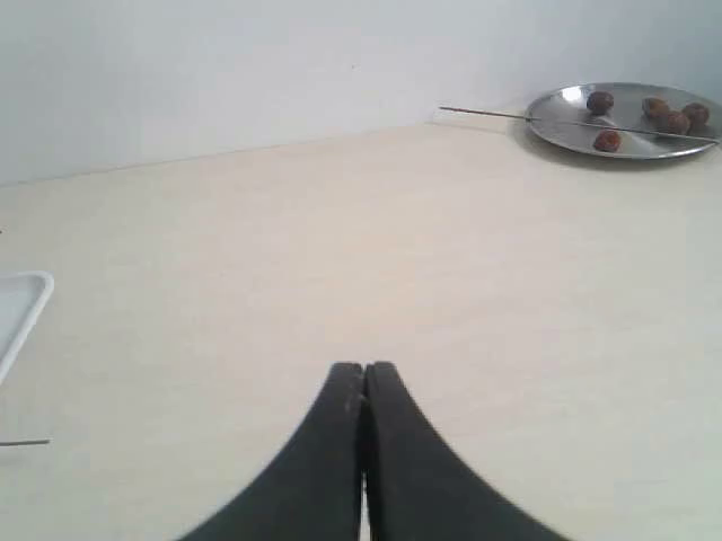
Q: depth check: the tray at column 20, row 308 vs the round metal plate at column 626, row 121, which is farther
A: the round metal plate
